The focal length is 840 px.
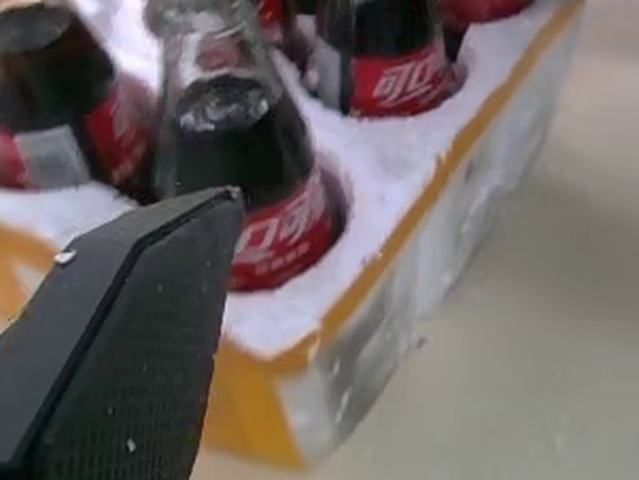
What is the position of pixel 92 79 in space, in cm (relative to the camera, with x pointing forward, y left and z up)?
(28.6, 7.4, 5.3)

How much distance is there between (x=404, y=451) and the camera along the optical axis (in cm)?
31.3

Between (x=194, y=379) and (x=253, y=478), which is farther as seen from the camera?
(x=253, y=478)

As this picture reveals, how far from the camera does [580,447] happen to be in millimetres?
305

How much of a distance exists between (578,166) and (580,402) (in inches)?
5.34

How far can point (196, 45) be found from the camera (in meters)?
0.220

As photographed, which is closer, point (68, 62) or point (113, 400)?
point (113, 400)

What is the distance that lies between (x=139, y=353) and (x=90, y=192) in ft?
0.706

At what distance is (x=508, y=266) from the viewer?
0.368m

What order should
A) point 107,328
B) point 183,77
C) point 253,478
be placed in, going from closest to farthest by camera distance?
point 107,328, point 183,77, point 253,478

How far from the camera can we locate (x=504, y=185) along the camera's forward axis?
0.373 meters

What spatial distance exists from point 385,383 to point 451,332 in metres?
0.037

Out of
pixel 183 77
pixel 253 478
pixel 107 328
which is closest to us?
pixel 107 328

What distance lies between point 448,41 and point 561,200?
0.334 feet

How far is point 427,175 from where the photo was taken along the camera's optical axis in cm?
27.9

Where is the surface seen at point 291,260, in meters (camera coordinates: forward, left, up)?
(0.260, 0.008, -0.006)

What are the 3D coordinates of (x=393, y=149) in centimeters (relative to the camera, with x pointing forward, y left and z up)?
(28.9, -2.5, 3.1)

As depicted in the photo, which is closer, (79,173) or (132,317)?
(132,317)

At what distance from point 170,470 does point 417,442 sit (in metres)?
0.242

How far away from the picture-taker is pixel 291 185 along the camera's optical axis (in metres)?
0.252

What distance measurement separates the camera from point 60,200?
0.279 m

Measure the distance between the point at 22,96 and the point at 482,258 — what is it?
198 mm

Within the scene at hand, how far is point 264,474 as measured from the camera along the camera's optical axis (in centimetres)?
31.4
